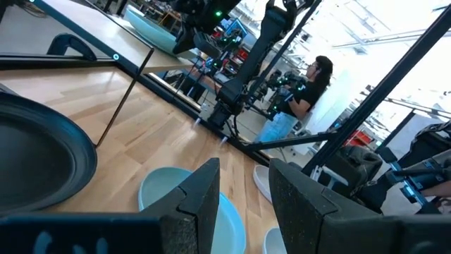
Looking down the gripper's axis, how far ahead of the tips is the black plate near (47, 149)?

About 168 mm, forward only.

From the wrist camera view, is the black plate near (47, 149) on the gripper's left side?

yes

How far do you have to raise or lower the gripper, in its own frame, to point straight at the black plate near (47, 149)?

Move 69 mm down.

